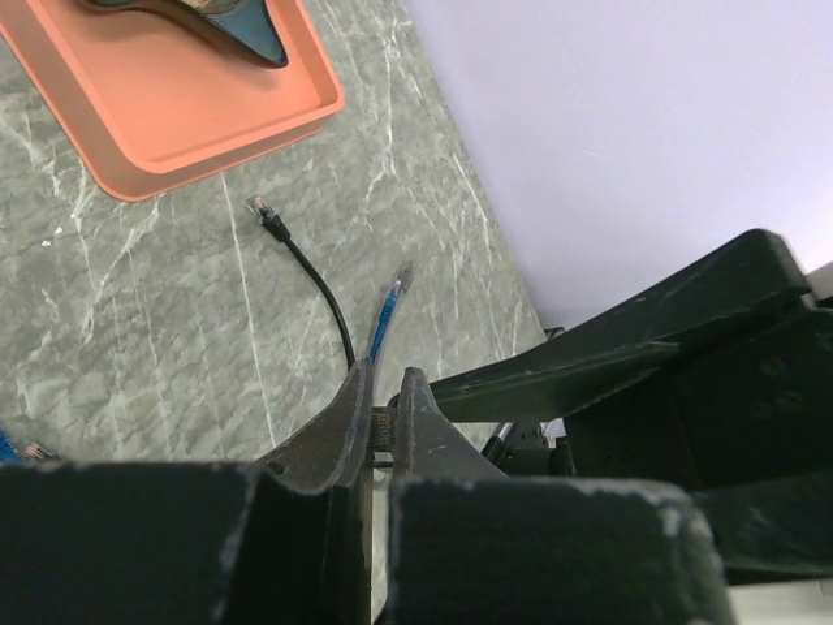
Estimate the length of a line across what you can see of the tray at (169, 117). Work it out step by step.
Real size ~ 22.6 cm
Edge pixels: (46, 100), (342, 100)
Apparent size = 342 - 46 = 296 px
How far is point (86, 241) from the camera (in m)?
0.307
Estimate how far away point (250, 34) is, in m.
0.367
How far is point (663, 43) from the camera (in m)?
0.578
